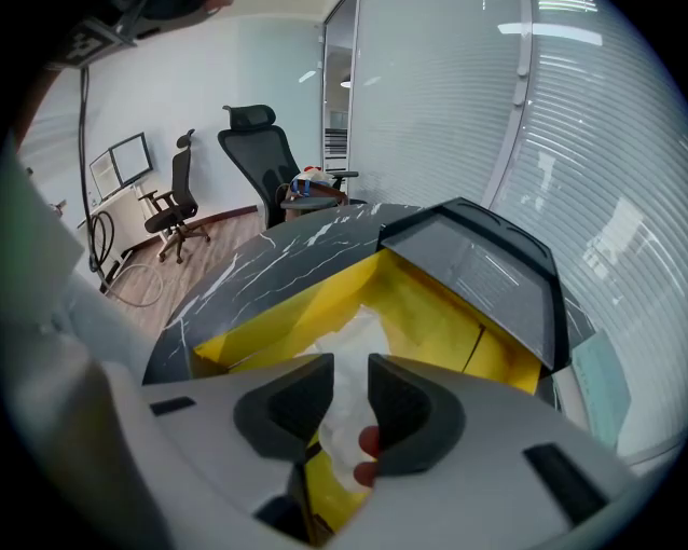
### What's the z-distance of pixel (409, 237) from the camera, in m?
I'd say 0.170m.

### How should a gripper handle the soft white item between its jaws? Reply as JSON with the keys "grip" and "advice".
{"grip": "gentle", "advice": "Close the jaws lightly around the white item and lift it slowly so it doesn't tear or snag."}

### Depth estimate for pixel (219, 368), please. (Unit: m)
About 0.105m from the camera.

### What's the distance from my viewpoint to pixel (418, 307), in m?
0.165m.

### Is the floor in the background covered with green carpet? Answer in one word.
No

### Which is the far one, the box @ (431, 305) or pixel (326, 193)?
Pixel (326, 193) is farther.

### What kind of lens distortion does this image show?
Wide-angle fisheye distortion

